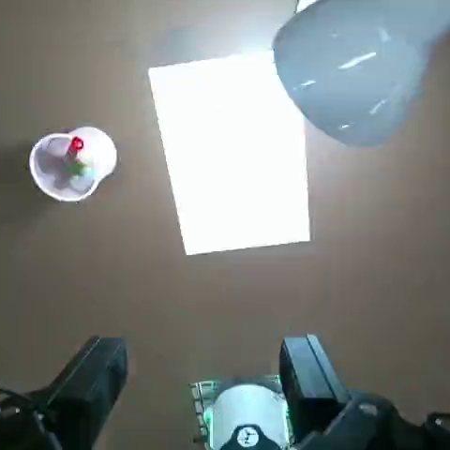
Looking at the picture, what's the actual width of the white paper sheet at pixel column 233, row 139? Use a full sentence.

Measured across, the white paper sheet at pixel column 233, row 139 comes to 21.1 centimeters.

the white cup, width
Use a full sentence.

The width across the white cup works out to 11.9 centimeters.

